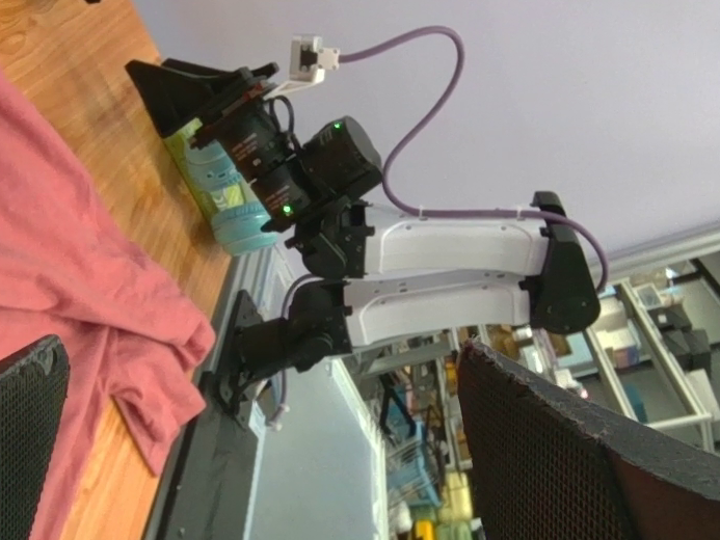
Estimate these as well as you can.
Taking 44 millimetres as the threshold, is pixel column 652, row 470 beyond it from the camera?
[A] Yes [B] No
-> [A] Yes
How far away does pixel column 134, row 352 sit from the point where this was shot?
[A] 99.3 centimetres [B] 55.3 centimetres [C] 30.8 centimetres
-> [B] 55.3 centimetres
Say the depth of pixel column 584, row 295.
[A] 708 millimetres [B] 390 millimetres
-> [A] 708 millimetres
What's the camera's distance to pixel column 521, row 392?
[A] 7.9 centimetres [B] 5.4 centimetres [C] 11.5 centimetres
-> [C] 11.5 centimetres
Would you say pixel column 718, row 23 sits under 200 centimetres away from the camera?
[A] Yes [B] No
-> [A] Yes
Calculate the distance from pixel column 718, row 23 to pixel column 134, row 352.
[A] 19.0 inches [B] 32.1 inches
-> [B] 32.1 inches
